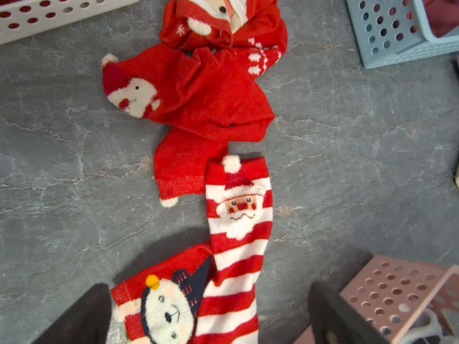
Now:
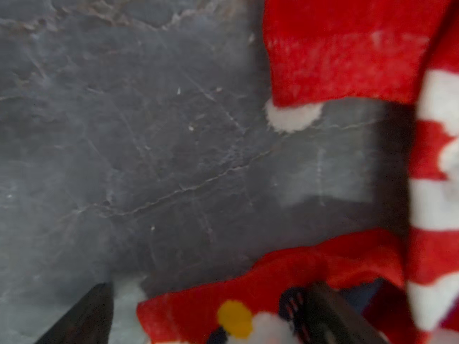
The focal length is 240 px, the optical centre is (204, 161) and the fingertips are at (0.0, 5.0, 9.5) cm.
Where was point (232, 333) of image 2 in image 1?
[152, 288]
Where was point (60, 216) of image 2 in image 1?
[77, 253]
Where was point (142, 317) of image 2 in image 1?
[114, 293]
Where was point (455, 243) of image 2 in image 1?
[224, 237]
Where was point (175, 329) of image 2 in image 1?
[128, 294]
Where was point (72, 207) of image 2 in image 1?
[83, 248]
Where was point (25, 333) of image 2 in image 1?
[51, 320]
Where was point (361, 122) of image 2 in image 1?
[195, 201]
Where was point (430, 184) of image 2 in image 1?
[213, 219]
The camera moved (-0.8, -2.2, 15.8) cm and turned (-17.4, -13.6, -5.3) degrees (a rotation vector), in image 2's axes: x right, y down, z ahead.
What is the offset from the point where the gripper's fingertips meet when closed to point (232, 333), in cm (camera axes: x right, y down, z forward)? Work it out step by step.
Match in image 1: (152, 288)
Lens distortion: small
Corrected for the turn = (152, 288) rotated by (17.4, 13.6, 5.3) degrees = (205, 201)
Parallax in y = 201 - 333 = -132 px
Pixels from centre = 201 - 161 = 40 px
Depth = (focal length · move down - pixels from centre · move ahead) / parallax = (240 · (-2.2) - 40 · 15.8) / (-132) = (-528 - 632) / (-132) = -1160 / (-132) = 8.8 cm
Right of the camera ≈ 1.0 cm
Down from the camera ≈ 5.9 cm
Offset = (right, down, depth) - fingertips = (1.0, 5.9, 8.8) - (0.0, 5.0, 9.5) = (1.0, 0.9, -0.7) cm
Would the fingertips close on that exact spot? yes
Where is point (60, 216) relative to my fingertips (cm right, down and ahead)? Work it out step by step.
Match in image 1: (77, 253)
Lens distortion: small
Corrected for the turn = (77, 253) rotated by (17.4, 13.6, 5.3) degrees = (144, 164)
Parallax in x = 144 - 60 = 84 px
Pixels from centre = 144 - 204 = -60 px
Depth = (focal length · move right - pixels from centre · move ahead) / parallax = (240 · (-0.8) - (-60) · 15.8) / 84 = (-192 - (-948)) / 84 = 756 / 84 = 9.0 cm
Right of the camera ≈ -5.4 cm
Down from the camera ≈ 1.9 cm
Offset = (right, down, depth) - fingertips = (-5.4, 1.9, 9.0) - (0.0, 5.0, 9.5) = (-5.4, -3.1, -0.5) cm
Would the fingertips close on that exact spot? no
